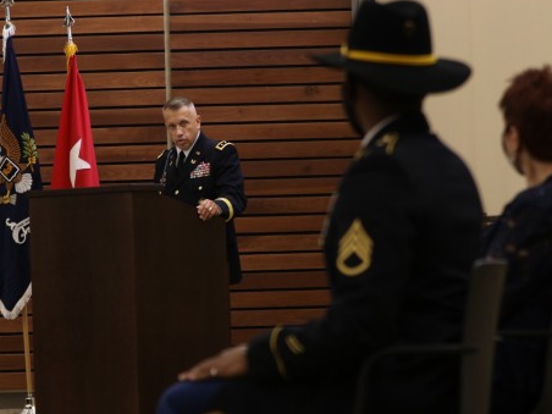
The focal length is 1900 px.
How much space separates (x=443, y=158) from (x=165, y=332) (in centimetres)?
492

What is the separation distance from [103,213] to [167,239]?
303 millimetres

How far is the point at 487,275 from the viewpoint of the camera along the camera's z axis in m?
3.13

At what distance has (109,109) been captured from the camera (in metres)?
11.6

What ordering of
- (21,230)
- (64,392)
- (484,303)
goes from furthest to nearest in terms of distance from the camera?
(21,230), (64,392), (484,303)

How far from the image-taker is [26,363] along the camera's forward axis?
33.7 ft

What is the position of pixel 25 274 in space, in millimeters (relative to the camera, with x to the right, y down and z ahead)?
(-1331, 356, 10048)

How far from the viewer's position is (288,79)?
1171cm

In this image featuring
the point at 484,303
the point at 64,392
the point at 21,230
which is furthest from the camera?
the point at 21,230

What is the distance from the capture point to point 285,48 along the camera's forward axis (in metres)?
11.7

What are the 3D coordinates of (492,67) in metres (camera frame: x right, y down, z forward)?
(1.04, -0.67, 9.09)

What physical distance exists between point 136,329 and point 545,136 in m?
4.07

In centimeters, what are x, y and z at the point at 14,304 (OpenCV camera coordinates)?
(-139, 52, 1006)

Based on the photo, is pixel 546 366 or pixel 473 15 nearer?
pixel 546 366

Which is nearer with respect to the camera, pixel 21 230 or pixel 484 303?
pixel 484 303

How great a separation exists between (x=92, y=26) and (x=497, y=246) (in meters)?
7.89

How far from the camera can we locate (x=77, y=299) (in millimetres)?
8107

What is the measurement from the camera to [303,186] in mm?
11683

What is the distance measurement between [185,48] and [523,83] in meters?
7.67

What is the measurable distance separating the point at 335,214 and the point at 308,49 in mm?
8582

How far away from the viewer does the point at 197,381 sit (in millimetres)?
3353

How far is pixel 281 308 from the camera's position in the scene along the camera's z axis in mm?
11607
